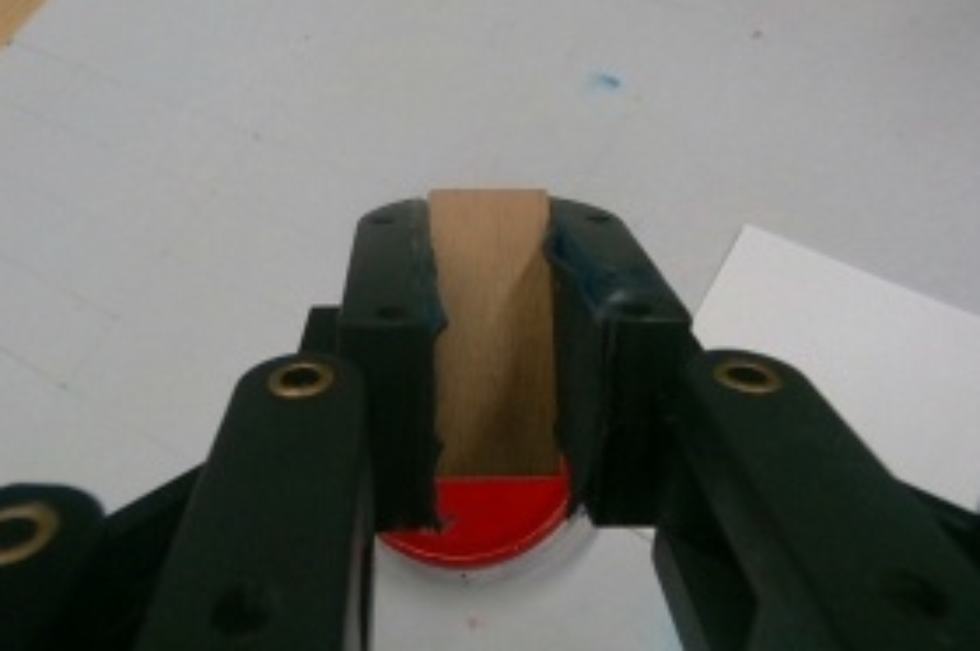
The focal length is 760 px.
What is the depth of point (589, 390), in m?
0.090
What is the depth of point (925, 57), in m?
0.268
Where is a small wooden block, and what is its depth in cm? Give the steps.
Pixel: (488, 222)
Edge pixels: (489, 189), (499, 472)
Apparent size = sqrt((499 - 489)^2 + (472 - 189)^2) = 283 px
Actual size: about 4.0 cm
Depth = focal length * actual size / apparent size = 760 * 4.0 / 283 = 10.7 cm
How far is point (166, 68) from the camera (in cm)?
32.9
